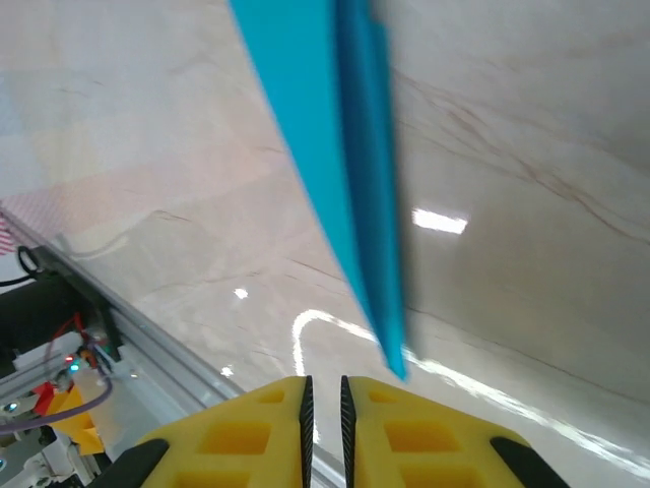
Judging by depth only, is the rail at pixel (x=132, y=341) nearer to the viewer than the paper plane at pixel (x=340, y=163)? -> No.
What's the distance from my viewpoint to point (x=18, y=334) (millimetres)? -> 357 millimetres.
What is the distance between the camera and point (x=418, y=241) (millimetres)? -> 100 millimetres.
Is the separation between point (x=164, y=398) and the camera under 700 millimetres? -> Yes.
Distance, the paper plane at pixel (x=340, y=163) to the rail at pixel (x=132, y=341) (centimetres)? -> 30.4 centimetres.
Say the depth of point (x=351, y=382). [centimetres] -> 8.4 centimetres.
